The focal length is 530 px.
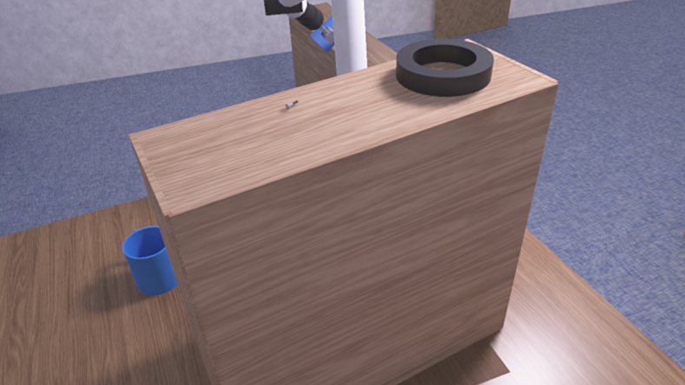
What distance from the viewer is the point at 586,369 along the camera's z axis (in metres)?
0.83

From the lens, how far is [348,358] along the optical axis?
0.71 metres

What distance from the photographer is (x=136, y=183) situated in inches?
100.49

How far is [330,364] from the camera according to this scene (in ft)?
2.29

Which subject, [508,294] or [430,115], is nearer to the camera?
[430,115]

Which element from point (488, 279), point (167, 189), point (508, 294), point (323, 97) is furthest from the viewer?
point (508, 294)

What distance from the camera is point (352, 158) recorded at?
1.718ft

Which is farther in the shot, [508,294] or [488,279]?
[508,294]

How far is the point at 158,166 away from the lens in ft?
1.70

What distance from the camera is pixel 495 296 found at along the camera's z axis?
823 millimetres

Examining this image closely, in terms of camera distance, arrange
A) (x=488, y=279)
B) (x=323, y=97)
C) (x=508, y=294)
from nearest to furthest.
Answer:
(x=323, y=97) < (x=488, y=279) < (x=508, y=294)

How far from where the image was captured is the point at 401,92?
62.2 centimetres

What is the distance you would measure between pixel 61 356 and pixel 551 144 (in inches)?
95.41

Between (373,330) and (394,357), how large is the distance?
93 mm

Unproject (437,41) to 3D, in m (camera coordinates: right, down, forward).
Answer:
(0.121, -0.192, 0.675)

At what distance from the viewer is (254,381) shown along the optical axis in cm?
63.6

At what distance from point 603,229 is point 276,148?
6.549 ft

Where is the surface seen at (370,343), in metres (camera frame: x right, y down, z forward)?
(0.037, 0.206, 0.719)

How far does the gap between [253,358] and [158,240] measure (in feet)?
1.57

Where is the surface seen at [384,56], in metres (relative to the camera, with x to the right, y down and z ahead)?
(0.167, -0.537, 2.084)

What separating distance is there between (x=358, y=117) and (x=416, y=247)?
183 mm

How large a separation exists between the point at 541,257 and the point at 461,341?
284mm

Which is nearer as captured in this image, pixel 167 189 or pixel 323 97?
pixel 167 189
